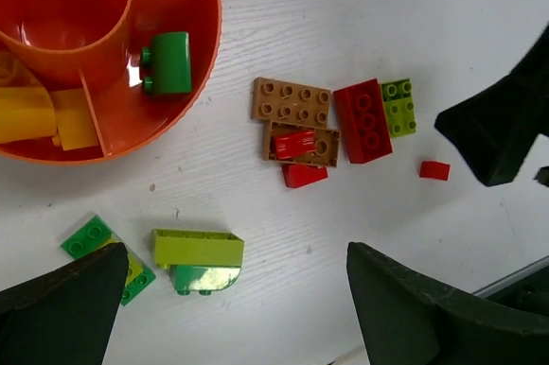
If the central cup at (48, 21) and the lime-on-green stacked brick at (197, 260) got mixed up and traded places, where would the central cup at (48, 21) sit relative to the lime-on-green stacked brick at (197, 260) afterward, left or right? Right.
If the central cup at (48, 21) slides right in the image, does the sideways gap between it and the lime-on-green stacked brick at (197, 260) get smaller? Yes.
